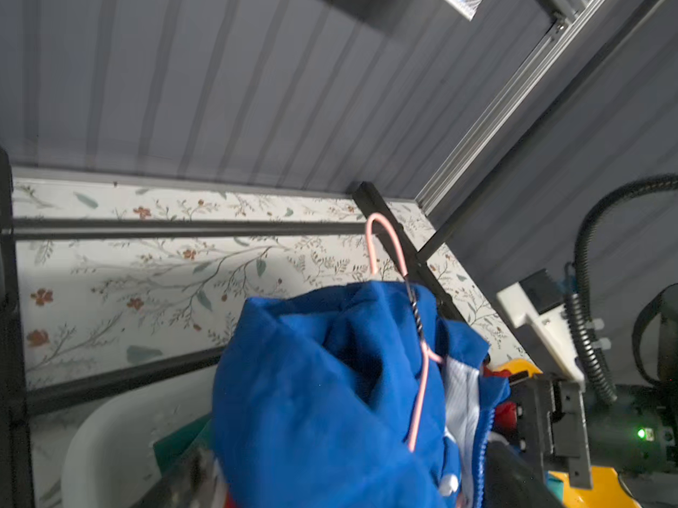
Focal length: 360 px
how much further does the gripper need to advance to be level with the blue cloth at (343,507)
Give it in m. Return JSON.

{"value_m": 0.028}

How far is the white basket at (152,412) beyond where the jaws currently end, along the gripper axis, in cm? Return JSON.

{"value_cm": 10.3}

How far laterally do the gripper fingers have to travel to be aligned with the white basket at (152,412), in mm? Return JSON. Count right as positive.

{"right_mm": -124}

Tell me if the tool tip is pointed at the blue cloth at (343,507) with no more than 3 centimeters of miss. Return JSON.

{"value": false}

